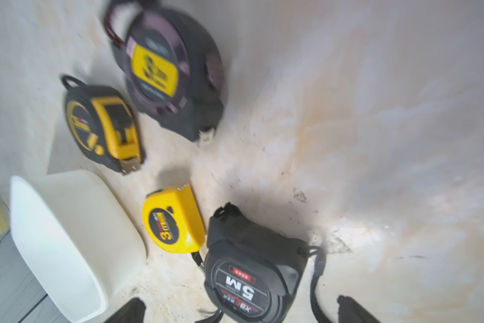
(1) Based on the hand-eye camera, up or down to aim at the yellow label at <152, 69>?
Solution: Up, in its own frame.
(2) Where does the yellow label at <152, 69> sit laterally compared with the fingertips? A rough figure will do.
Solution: Roughly 2 in left.
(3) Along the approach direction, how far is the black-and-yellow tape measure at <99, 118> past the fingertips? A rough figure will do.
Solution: That'd be 4 in.
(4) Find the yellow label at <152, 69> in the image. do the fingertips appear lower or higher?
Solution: The fingertips are lower in the image.
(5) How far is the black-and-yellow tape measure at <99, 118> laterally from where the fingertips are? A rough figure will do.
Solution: 5 in left, approximately.
